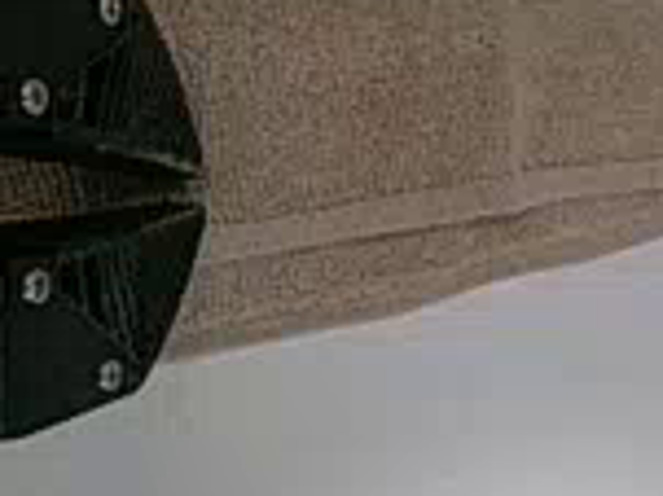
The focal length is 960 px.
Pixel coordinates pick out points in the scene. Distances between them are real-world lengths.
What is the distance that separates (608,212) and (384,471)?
97 mm

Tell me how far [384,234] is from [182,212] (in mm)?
58

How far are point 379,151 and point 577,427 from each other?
0.117 meters

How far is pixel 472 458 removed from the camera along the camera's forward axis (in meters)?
0.277

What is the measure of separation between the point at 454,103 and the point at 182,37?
0.068m

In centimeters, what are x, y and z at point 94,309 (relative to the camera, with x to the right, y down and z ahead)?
(-3.9, 1.0, 17.4)

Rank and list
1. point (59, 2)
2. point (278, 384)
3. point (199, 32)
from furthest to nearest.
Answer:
point (278, 384) > point (199, 32) > point (59, 2)

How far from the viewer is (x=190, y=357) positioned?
0.233 meters

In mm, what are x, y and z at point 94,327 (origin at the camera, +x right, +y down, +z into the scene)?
(-39, 13, 173)

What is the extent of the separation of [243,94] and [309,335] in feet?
0.213

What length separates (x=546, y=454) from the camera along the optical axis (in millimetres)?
288

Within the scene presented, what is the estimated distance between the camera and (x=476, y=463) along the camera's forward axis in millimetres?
277

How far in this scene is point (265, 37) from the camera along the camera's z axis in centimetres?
21.9

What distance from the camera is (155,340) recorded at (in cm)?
19.6

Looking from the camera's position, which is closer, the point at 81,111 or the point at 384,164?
the point at 81,111

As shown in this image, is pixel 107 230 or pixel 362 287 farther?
pixel 362 287

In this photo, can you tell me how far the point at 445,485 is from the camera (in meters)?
0.274

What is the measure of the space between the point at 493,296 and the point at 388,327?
3.4 cm

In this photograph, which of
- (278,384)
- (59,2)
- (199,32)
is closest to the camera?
(59,2)

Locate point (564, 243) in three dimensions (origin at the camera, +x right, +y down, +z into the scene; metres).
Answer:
(0.067, -0.001, 0.269)

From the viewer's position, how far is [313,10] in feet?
0.733

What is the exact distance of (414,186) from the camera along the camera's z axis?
240 millimetres
